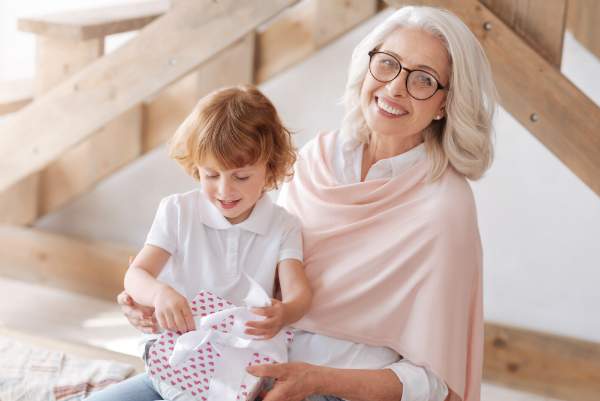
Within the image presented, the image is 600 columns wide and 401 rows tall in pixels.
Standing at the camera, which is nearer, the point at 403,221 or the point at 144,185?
the point at 403,221

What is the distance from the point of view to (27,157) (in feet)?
11.9

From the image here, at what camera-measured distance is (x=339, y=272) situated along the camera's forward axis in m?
2.14

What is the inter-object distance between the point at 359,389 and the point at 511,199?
177 cm

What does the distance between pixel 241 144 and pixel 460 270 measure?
21.3 inches

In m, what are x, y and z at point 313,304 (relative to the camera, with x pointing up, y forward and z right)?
(-0.23, 2.13, 0.03)

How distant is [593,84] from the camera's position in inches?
135

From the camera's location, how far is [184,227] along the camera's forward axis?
2035 millimetres

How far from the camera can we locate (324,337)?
2121 millimetres

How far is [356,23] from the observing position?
3.60 m

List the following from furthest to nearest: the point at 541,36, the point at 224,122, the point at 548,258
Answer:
1. the point at 548,258
2. the point at 541,36
3. the point at 224,122

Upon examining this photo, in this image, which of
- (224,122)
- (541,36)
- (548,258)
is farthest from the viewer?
(548,258)

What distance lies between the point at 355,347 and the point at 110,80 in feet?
5.43

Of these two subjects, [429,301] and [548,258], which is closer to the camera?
[429,301]

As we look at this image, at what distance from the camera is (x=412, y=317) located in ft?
6.86

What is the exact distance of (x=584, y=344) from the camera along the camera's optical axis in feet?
11.4

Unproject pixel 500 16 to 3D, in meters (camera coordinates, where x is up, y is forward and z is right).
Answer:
(0.52, 2.77, 0.57)

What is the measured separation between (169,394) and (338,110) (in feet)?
6.30

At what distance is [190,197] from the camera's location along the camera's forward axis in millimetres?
2059

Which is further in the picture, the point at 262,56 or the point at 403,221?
the point at 262,56

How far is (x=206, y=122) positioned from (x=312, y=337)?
1.78 feet

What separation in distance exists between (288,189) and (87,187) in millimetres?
1961

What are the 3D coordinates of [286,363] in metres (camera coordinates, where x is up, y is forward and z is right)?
(-0.32, 1.93, -0.03)
